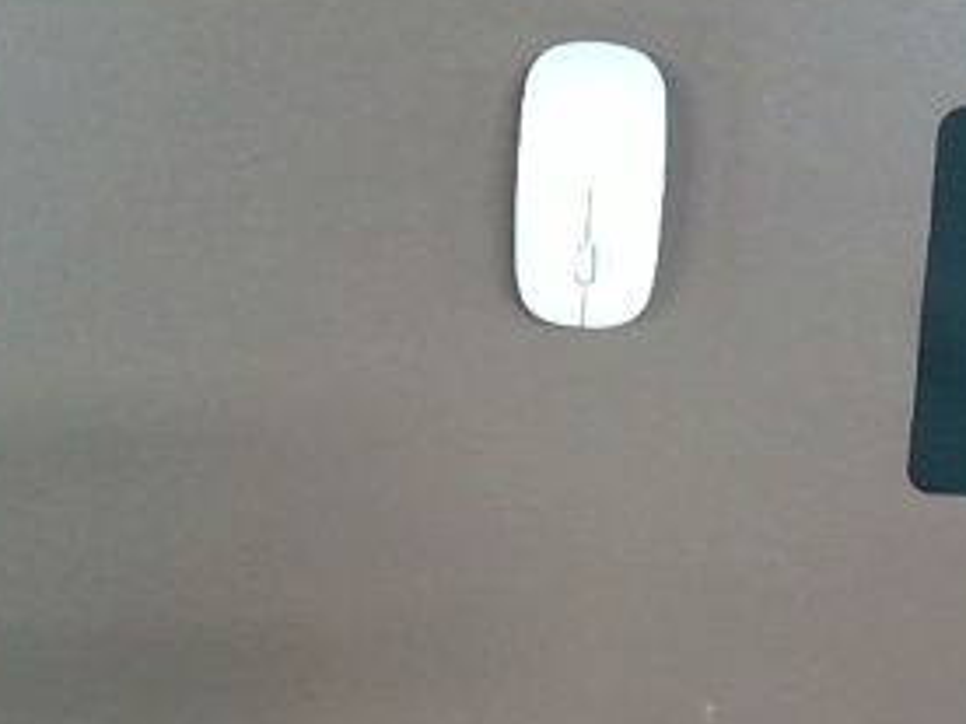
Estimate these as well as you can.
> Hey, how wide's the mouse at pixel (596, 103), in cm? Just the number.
5.7
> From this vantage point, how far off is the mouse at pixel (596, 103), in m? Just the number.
0.534
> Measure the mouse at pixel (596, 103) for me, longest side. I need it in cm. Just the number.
11.2
